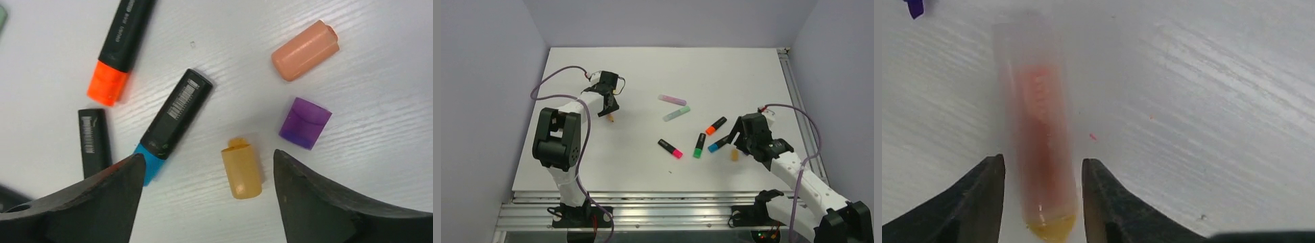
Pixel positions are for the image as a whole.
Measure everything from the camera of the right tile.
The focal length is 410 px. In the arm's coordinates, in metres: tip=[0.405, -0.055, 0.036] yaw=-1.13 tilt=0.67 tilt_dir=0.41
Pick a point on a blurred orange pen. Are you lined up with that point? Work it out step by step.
Blurred orange pen: at (1033, 125)
Where the gripper would land if lowered vertically: (1043, 150)
Offset right in the image ≈ -0.004 m
Offset up in the image ≈ 0.011 m
Image right, in the arm's axes = (cos(yaw), sin(yaw)) = (cos(-1.13), sin(-1.13)) = (0.427, -0.904)
Image up, in the arm's axes = (-sin(yaw), cos(yaw)) = (0.904, 0.427)
Move = offset right × image right + offset up × image up = -0.004 × (0.427, -0.904) + 0.011 × (0.904, 0.427) = (0.008, 0.008) m
Goal = tip + move = (0.405, -0.055) + (0.008, 0.008) = (0.413, -0.047) m
Length of the move = √(0.008² + 0.008²) = 0.011 m
Lined up (within 0.02 m)? 0.011 < 0.02, so yes
